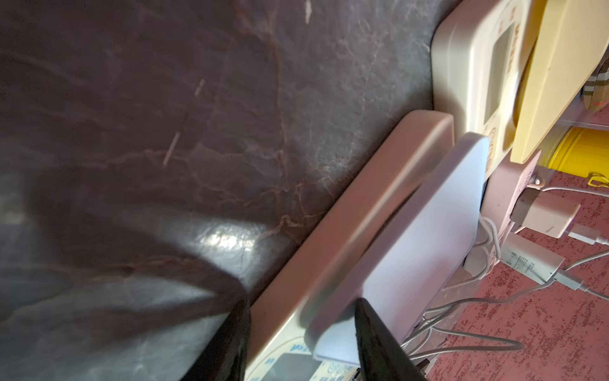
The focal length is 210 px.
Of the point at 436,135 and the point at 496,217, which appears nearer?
the point at 436,135

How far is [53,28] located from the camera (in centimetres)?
4.2

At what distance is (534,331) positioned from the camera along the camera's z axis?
60.5cm

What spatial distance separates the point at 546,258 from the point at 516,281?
54.6 cm

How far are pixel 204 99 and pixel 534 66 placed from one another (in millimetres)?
172

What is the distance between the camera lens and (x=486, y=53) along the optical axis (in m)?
0.102

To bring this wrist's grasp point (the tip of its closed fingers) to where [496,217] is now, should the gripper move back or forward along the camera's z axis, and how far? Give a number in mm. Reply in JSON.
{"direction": "forward", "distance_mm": 175}

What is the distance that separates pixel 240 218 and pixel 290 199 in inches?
0.88

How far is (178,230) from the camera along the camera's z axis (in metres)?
0.070

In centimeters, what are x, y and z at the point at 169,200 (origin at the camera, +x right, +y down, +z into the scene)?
(-4.1, 0.3, 6.5)

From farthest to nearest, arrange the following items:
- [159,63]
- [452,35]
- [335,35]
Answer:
[452,35]
[335,35]
[159,63]

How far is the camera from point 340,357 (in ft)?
0.334

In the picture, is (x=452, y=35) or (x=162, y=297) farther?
(x=452, y=35)

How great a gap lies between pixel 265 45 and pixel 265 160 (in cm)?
3.4

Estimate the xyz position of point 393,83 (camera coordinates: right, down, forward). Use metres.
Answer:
(0.043, -0.047, 0.101)

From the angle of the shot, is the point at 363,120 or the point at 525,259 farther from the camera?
the point at 525,259

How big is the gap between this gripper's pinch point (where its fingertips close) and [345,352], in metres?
0.033

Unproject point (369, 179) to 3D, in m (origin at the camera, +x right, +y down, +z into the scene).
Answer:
(0.032, -0.004, 0.103)

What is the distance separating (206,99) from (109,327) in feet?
0.248

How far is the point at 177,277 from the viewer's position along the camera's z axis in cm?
7.7

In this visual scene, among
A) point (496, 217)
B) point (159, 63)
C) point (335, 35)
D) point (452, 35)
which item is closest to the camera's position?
point (159, 63)

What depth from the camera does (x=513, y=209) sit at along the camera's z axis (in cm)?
26.5

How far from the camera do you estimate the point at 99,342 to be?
7.0cm

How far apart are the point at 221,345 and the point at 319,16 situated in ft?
0.343

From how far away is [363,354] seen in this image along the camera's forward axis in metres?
0.084

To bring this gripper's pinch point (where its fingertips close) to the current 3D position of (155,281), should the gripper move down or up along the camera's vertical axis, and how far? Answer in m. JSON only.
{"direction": "up", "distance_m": 0.021}

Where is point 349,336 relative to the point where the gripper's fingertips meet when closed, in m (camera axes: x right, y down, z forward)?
(0.022, 0.013, 0.003)
